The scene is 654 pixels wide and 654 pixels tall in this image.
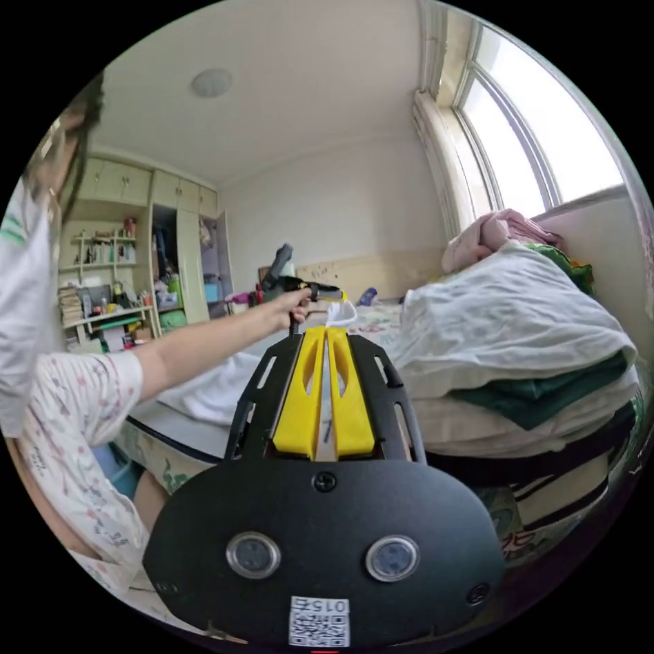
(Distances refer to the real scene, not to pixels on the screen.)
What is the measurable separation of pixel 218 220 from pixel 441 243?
248.34 inches

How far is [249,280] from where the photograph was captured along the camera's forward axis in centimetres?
505.2

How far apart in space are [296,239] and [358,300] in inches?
86.78

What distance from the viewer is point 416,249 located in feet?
13.482

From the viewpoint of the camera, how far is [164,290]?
12.101ft

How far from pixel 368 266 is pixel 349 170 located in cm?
264.4

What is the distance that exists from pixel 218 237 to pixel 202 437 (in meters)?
6.296

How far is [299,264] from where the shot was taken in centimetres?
471.5

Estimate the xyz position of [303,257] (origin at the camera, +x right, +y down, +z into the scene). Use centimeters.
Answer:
(-57.0, -172.4, 468.3)

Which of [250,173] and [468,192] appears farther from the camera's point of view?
[250,173]

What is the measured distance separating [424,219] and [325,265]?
8.778 feet

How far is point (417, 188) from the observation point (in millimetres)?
3810

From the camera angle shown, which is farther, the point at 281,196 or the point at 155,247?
the point at 281,196

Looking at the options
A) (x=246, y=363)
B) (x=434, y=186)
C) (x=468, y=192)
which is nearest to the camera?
(x=246, y=363)

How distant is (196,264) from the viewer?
14.627 ft

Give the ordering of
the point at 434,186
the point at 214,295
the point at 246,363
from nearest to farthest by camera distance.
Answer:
the point at 246,363, the point at 434,186, the point at 214,295

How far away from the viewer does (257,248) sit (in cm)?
491.2

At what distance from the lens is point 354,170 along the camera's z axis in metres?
4.063

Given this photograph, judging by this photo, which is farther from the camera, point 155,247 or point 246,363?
point 155,247

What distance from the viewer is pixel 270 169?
4538 mm

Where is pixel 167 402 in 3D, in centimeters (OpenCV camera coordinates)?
(-69.4, 32.4, 64.0)

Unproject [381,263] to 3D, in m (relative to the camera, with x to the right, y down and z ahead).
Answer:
(1.260, -1.482, 4.325)

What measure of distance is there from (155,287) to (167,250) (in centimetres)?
107.1
